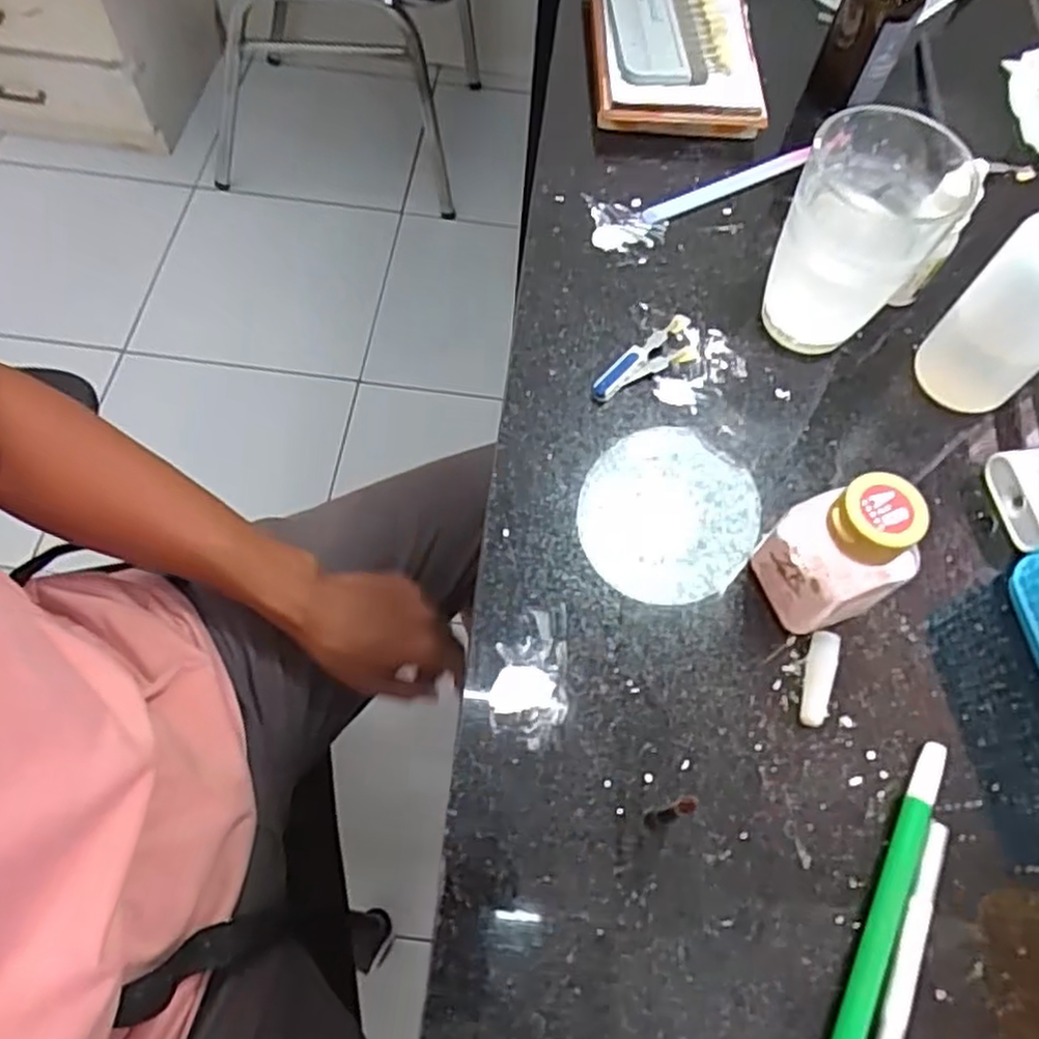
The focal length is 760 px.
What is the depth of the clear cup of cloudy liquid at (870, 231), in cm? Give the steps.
Edges: (948, 127), (765, 331)
True size ≈ 12.6 cm
Size in pixels = sqrt((948 - 765)^2 + (331 - 127)^2) = 274 px
Distance = focal length * true size / size in pixels = 760 * 12.6 / 274 = 34.9 cm
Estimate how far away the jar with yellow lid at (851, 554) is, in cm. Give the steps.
Edges: (763, 592), (929, 510)
True size ≈ 7.1 cm
Size in pixels = sqrt((929 - 763)^2 + (592 - 510)^2) = 185 px
Distance = focal length * true size / size in pixels = 760 * 7.1 / 185 = 29.2 cm
